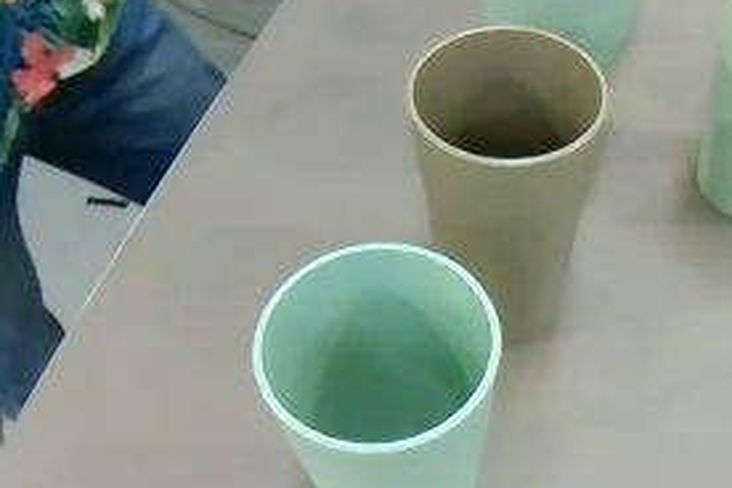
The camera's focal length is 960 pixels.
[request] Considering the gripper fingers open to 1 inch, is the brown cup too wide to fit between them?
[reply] Yep.
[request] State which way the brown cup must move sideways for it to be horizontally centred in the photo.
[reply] Left.
